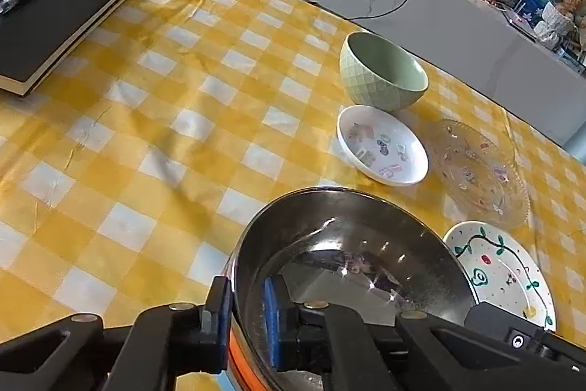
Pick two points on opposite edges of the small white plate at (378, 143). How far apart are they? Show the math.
Real span ≈ 9.9 cm
Edges: (337, 119), (425, 174)
Span in the image = √((425 − 337)² + (174 − 119)²) = 104 px
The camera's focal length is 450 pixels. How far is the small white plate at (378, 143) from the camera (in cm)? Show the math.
Depth = focal length × real span ÷ span in the image = 450 × 9.9 ÷ 104 = 42.8 cm
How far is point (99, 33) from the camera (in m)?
0.39
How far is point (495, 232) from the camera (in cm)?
38.1
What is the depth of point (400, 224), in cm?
20.8
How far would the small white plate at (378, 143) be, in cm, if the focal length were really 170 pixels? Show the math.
Depth = focal length × real span ÷ span in the image = 170 × 9.9 ÷ 104 = 16.2 cm
